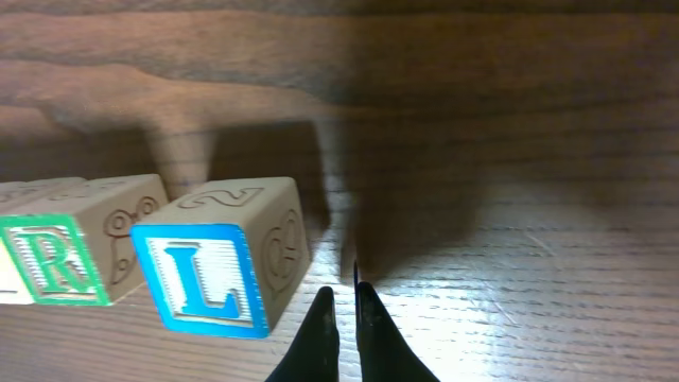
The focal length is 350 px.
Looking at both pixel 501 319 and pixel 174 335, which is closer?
pixel 501 319

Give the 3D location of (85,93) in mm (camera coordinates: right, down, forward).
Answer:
(-77, -29, 105)

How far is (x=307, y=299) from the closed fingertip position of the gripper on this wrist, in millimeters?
18

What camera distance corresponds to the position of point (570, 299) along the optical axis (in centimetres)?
8.8

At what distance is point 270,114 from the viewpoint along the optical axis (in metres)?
0.092

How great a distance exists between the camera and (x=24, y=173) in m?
0.124

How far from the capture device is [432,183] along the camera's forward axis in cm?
8.7

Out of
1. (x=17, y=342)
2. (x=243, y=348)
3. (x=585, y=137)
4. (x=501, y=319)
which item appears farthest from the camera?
(x=17, y=342)

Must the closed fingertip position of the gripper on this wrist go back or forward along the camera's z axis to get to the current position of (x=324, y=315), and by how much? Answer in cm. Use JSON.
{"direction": "back", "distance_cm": 1.7}

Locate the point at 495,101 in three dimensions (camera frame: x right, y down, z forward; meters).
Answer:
(0.036, -0.020, 0.077)

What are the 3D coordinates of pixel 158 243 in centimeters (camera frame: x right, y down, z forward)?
(-4.0, 1.2, 7.7)

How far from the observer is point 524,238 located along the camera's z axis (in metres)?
0.086

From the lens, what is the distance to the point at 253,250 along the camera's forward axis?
7.4cm

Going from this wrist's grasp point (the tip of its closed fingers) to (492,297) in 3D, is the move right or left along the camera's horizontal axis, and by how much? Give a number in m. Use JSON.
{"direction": "right", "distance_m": 0.043}

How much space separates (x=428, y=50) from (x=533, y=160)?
35 mm

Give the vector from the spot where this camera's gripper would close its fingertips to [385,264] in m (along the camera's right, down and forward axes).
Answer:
(0.014, -0.013, 0.004)

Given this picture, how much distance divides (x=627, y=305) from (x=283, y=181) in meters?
0.093

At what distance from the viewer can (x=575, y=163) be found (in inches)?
3.04

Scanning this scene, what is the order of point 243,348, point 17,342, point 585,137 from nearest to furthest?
point 585,137 → point 243,348 → point 17,342

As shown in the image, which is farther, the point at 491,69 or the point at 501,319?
the point at 501,319

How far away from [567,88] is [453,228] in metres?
0.041

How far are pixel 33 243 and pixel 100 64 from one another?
0.053 meters

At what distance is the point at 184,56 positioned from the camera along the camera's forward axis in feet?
0.304

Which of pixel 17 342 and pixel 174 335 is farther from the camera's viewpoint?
pixel 17 342

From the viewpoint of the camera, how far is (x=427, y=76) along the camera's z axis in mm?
79

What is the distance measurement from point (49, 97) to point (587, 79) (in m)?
0.150
